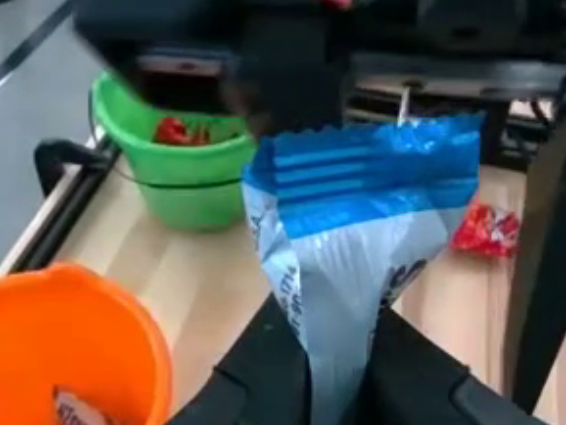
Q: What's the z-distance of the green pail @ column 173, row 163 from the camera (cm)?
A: 50.3 cm
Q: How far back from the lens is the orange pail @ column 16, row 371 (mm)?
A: 437 mm
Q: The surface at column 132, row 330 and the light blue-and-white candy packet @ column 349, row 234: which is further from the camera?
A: the surface at column 132, row 330
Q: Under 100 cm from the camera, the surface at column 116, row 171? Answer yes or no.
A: yes
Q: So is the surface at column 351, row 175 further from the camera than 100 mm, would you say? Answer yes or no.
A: no
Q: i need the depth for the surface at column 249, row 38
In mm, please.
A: 150 mm
